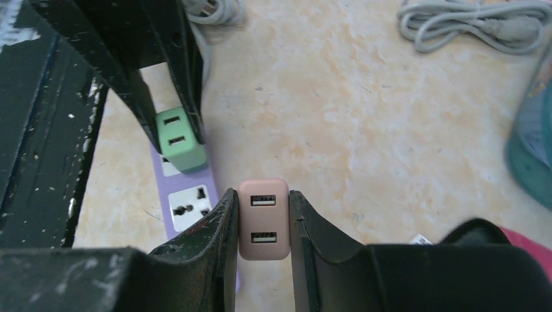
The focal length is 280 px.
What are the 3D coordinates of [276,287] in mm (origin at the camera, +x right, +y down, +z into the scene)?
(1, 116, 250)

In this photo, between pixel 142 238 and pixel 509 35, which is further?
pixel 509 35

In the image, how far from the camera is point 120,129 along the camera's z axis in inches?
11.53

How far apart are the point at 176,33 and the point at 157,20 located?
0.045ft

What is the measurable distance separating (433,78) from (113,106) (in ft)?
1.184

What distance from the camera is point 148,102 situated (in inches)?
8.60

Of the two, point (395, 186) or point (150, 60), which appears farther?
point (395, 186)

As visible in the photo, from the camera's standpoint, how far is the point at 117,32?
0.190 meters

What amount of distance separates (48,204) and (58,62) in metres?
0.161

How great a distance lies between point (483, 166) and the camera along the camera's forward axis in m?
0.293

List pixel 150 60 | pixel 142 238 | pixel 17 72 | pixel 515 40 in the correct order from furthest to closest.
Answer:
1. pixel 515 40
2. pixel 17 72
3. pixel 142 238
4. pixel 150 60

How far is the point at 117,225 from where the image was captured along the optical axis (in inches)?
10.34

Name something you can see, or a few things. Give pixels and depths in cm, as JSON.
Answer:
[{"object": "pink USB plug", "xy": [263, 220], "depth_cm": 13.6}]

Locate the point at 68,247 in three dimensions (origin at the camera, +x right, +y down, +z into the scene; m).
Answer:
(-0.190, 0.082, 0.255)

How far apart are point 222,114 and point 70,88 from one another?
0.555ft

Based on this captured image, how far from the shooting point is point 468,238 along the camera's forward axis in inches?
10.43

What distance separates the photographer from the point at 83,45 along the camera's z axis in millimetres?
167

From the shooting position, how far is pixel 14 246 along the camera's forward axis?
25.1 centimetres
